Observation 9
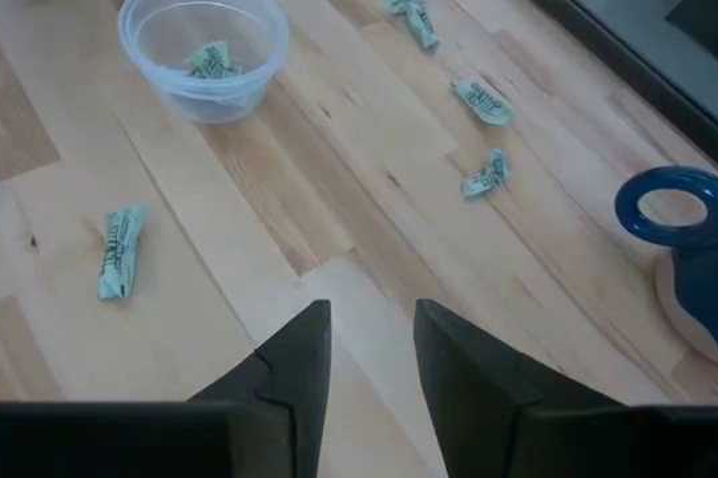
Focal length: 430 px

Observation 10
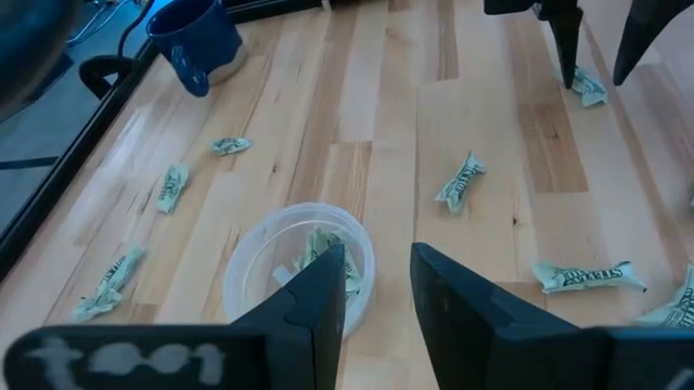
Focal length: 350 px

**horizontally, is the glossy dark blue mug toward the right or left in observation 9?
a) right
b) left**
a

